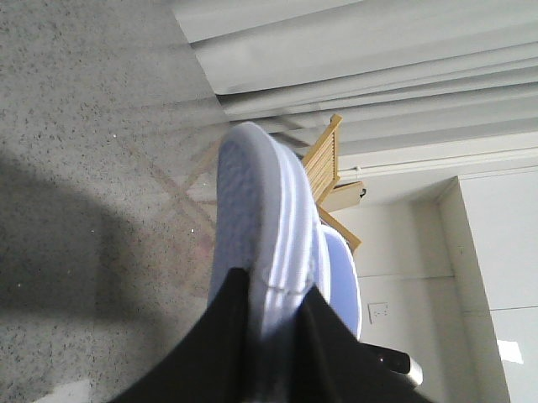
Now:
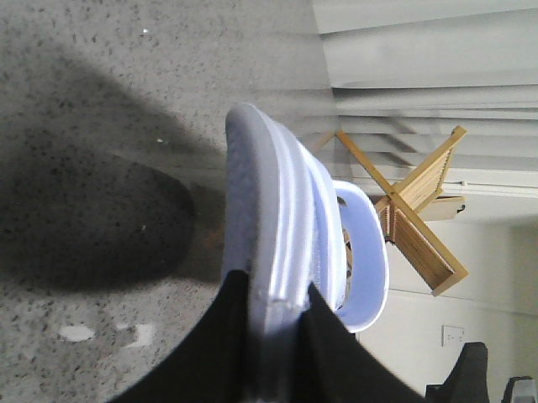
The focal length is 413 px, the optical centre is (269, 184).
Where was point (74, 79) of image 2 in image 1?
out of view
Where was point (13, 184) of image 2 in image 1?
out of view
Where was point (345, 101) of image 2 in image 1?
[233, 106]
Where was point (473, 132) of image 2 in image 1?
[351, 119]
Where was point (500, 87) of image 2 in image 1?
[361, 75]
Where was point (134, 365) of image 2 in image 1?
out of view
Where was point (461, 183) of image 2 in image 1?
[356, 168]
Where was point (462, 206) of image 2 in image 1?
[363, 191]
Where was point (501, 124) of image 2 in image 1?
[372, 108]
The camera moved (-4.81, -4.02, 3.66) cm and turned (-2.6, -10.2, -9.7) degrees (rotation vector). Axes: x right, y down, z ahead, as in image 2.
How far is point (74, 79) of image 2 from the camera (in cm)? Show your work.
Match in image 1: out of view, so can't triangulate
Estimated depth ≈ 18.1 cm
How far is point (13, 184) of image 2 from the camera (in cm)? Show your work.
Match in image 1: out of view, so can't triangulate
Estimated depth ≈ 15.6 cm
